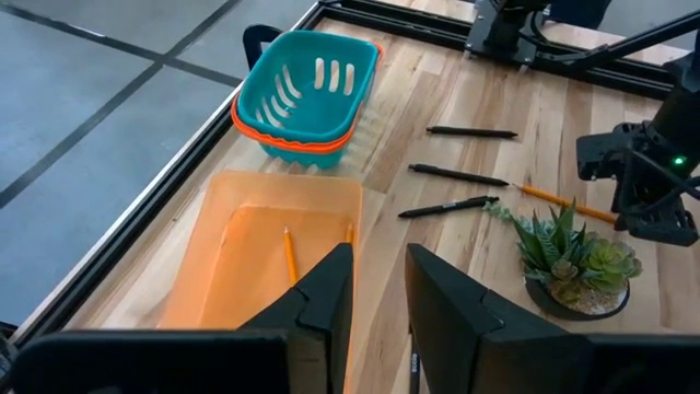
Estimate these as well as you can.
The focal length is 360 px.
Q1. Do you think the surface at (77, 119) or the surface at (316, 126) is closer to the camera?
A1. For the surface at (77, 119) versus the surface at (316, 126), closer to the camera is the surface at (316, 126).

Q2. Do you think the surface at (229, 89) or the surface at (534, 276) is closer to the camera?
A2. For the surface at (229, 89) versus the surface at (534, 276), closer to the camera is the surface at (534, 276).

Q3. Do you think the surface at (370, 187) or the surface at (45, 33) is closer to the camera?
A3. For the surface at (370, 187) versus the surface at (45, 33), closer to the camera is the surface at (370, 187).

Q4. Give me the depth of the surface at (57, 59). (in metres)
A4. From the viewpoint of this photo, the surface at (57, 59) is 2.05 m away.

Q5. Please compute the straight-line distance between the surface at (534, 276) and the surface at (77, 119). (in metres)
A5. The distance from the surface at (534, 276) to the surface at (77, 119) is 2.19 m.

Q6. If you measured straight from the surface at (57, 59) to the surface at (316, 126) with a ruler, what would you get? (in metres)
A6. The Euclidean distance from the surface at (57, 59) to the surface at (316, 126) measures 2.33 m.

